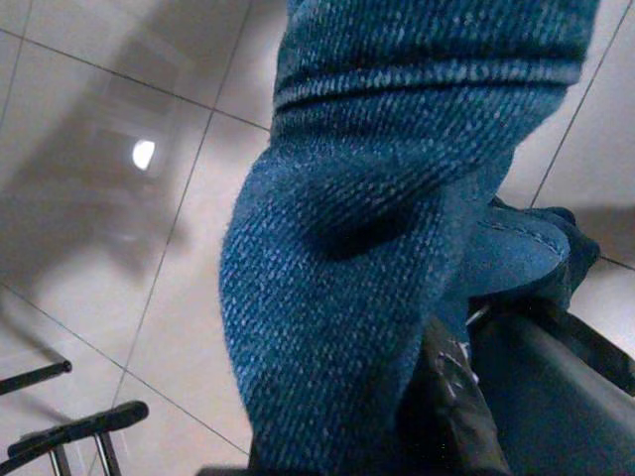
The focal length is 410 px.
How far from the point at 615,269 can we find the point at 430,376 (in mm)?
623

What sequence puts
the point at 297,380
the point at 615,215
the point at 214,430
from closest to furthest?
the point at 297,380, the point at 615,215, the point at 214,430

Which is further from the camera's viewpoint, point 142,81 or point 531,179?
point 142,81

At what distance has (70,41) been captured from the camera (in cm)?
86.9

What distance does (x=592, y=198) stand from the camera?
0.551 meters

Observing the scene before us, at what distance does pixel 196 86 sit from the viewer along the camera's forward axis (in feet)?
2.540

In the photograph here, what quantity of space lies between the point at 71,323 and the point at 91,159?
1.207ft

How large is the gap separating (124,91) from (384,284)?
92.8 cm

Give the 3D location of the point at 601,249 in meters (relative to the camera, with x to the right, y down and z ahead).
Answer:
(0.394, 0.016, 0.549)

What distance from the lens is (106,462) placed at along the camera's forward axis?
2.730ft

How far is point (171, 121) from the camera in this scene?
790 mm

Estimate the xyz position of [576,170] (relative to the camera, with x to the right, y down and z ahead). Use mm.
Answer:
(364, -96, 557)

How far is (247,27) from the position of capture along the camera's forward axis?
0.726 meters

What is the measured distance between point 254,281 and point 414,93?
0.036 meters

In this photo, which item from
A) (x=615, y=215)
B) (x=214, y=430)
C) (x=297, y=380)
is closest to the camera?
(x=297, y=380)

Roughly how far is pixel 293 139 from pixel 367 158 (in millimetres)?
15

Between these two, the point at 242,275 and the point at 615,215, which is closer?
the point at 242,275

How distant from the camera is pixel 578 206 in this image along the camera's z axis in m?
0.558

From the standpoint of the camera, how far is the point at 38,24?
89.5 centimetres

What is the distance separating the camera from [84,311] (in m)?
0.867

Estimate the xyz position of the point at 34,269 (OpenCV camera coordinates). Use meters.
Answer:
(-0.668, 0.074, 0.925)

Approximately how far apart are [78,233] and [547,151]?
0.923 m

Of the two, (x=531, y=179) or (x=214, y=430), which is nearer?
(x=531, y=179)
